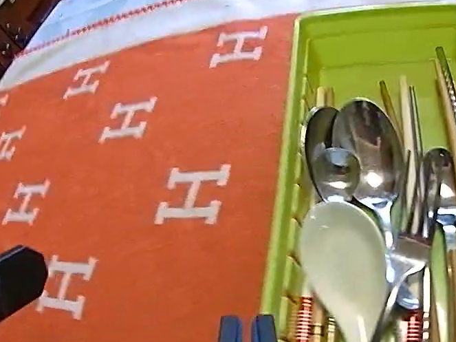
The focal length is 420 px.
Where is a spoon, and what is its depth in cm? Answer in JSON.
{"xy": [335, 170], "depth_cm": 22.6}
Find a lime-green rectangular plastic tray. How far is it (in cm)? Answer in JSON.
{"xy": [343, 52], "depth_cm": 28.0}
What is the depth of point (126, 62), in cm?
39.4
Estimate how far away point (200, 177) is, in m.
0.287
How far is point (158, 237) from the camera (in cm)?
27.5
